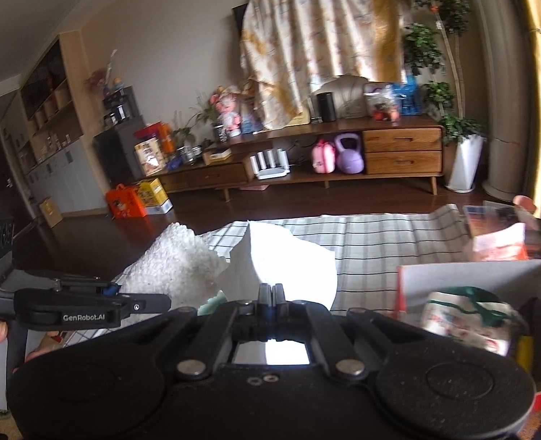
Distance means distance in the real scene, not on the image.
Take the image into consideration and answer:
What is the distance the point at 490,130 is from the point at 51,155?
4701 millimetres

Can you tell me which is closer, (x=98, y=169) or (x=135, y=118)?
(x=135, y=118)

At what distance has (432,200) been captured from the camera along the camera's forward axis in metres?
1.500

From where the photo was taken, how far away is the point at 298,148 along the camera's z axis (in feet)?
6.754

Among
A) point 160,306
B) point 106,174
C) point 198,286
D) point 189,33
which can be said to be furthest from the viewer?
point 106,174

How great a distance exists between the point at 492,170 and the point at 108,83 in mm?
3545

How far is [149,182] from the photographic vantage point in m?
2.185

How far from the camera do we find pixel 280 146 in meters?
2.021

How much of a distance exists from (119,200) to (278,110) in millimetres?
1790

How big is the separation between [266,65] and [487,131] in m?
1.593

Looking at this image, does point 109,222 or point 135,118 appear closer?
point 135,118

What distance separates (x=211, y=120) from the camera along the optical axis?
2081 mm

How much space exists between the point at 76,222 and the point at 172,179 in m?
2.015

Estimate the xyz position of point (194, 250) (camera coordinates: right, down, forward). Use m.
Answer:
(-0.071, 0.028, 0.244)

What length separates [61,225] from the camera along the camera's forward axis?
10.221 feet

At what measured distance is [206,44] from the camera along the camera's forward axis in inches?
71.67

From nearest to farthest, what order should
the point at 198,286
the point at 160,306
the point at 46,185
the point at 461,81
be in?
the point at 160,306
the point at 198,286
the point at 461,81
the point at 46,185

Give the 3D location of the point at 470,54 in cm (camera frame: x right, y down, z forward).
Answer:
(126.5, -106.4, 110.2)

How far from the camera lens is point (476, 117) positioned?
129.8 centimetres

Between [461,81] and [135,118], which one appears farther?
[135,118]

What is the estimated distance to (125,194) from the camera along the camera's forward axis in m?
2.347

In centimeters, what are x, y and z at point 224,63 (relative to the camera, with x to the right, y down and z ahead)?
(-37.0, -124.5, 187.4)

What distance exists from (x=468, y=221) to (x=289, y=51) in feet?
5.396
